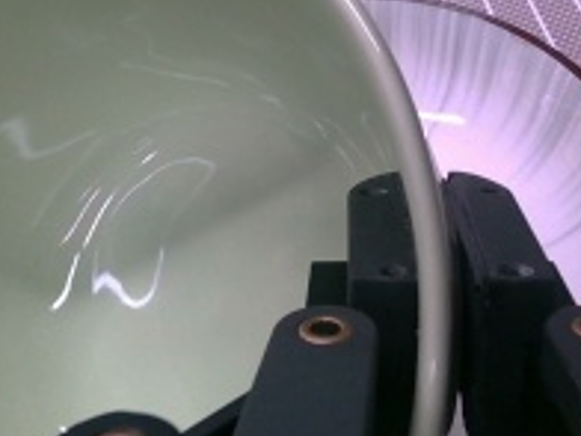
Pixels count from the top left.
1. distance from camera to the surface at <10, 428>?
17.5 cm
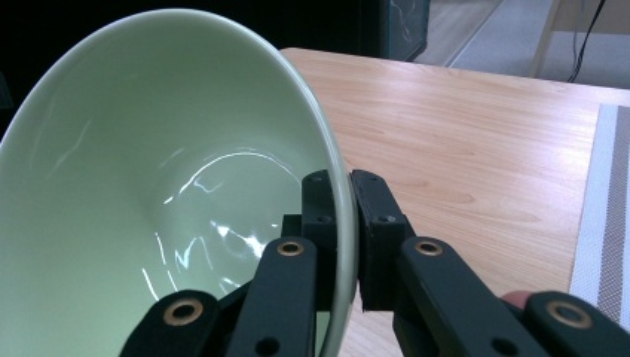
2. distance from camera to the surface at <89, 78>?
12.5 cm
